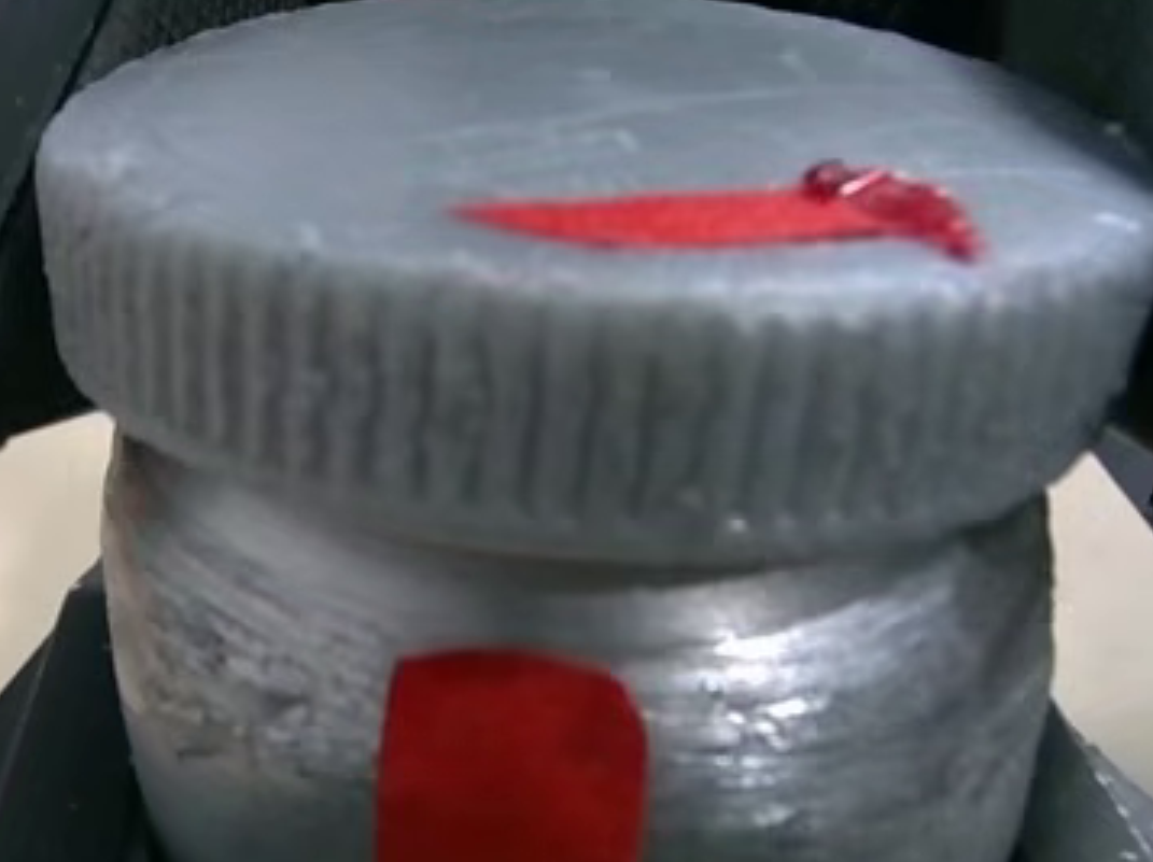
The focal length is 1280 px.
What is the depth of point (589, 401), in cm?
5.0
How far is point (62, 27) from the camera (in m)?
0.07
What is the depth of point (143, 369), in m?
0.06
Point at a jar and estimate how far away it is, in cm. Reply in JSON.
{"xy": [570, 824], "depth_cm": 5.4}
